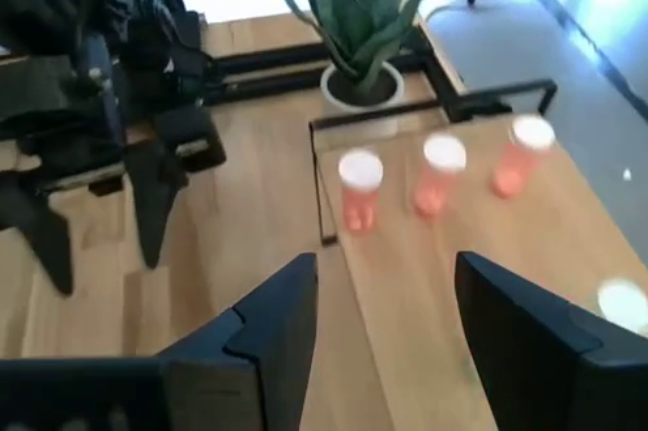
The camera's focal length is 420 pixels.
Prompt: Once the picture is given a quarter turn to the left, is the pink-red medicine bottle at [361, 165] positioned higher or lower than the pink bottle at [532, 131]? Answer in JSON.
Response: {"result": "lower"}

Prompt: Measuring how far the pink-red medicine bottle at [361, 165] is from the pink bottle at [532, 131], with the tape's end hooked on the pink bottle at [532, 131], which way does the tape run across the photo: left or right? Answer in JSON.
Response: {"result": "left"}

